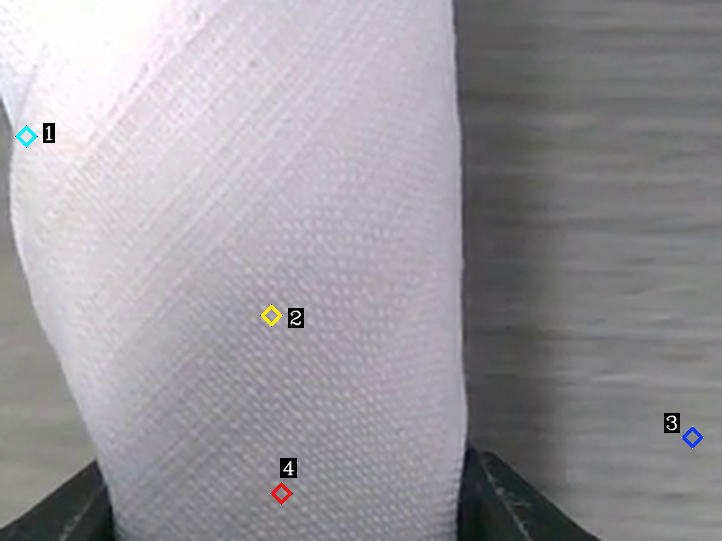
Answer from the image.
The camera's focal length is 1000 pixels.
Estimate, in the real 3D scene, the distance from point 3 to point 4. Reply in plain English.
Roughly 7 centimeters.
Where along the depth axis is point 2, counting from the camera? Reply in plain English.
That's 11 centimeters.
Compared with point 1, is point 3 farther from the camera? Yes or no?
yes
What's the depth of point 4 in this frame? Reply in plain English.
It's roughly 11 centimeters from the lens.
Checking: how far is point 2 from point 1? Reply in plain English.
I'd say 3 centimeters.
